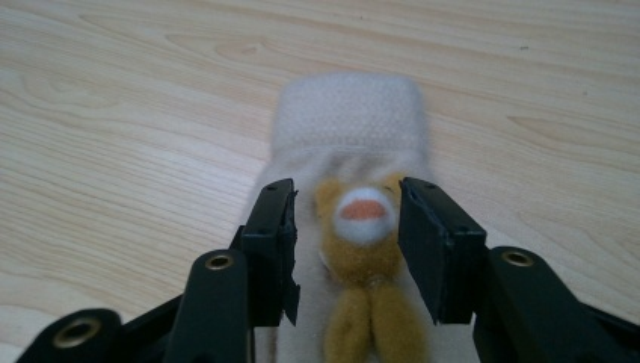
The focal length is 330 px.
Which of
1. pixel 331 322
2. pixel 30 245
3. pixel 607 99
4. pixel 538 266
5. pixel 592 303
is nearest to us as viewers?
pixel 538 266

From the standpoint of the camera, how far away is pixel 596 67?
0.631 ft

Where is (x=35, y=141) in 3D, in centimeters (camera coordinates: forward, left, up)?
(18.3, 15.9, 2.2)

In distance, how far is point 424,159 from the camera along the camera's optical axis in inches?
6.40

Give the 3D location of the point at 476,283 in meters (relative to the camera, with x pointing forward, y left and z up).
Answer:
(0.071, -0.034, -0.022)

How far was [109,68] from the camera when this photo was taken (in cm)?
20.9

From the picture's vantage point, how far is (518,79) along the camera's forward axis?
0.19m

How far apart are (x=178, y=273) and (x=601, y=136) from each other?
0.714ft

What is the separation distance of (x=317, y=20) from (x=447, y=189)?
0.477 ft

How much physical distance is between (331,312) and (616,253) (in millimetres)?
126

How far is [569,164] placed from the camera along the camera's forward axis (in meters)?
0.16

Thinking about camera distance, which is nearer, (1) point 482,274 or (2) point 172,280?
(1) point 482,274

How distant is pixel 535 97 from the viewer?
7.19 inches

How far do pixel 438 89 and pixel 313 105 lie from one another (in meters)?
0.07

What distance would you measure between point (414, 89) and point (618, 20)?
6.09 inches

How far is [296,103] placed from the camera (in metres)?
0.18

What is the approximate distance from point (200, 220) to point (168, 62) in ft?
0.38

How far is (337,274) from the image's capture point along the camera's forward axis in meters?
0.12

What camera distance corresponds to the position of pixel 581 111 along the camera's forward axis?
6.96 inches

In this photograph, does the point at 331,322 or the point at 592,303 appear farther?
the point at 592,303

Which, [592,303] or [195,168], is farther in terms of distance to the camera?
[195,168]

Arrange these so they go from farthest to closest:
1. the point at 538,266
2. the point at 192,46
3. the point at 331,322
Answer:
the point at 192,46, the point at 331,322, the point at 538,266

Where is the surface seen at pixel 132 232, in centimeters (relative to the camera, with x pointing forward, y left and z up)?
(15.3, 8.8, -2.4)
